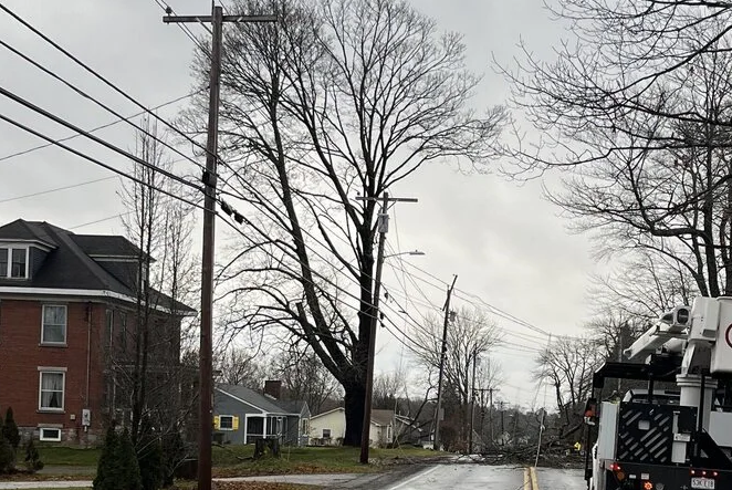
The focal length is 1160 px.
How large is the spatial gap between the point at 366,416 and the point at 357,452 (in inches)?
185

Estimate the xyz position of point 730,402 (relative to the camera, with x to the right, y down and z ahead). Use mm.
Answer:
(5177, 2232, 16263)

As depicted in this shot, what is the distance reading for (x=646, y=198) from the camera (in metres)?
14.2

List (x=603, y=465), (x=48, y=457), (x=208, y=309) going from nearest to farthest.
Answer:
(x=603, y=465) → (x=208, y=309) → (x=48, y=457)

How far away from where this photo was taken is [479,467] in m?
42.0

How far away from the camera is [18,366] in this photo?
46.9 meters

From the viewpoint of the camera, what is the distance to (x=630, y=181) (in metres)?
14.8

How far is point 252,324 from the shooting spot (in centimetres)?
4464

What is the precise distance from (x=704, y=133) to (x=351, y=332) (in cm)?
3368

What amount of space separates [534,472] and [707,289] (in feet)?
28.4

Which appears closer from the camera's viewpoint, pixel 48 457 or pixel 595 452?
pixel 595 452

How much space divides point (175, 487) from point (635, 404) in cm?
1307

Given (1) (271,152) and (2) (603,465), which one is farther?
(1) (271,152)

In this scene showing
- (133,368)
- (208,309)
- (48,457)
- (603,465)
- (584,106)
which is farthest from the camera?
(48,457)

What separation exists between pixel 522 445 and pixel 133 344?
90.1 feet

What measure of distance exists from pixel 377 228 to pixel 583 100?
31.3 meters

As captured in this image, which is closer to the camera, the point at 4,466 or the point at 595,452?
the point at 595,452

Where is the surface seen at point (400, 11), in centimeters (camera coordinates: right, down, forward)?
(135, -904, 4443)

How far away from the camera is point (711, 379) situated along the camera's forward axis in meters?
16.4

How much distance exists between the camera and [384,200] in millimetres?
42079

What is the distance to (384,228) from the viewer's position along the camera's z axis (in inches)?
1680

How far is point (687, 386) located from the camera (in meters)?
16.3

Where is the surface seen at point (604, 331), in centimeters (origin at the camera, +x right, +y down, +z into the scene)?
(1581, 571, 7619)
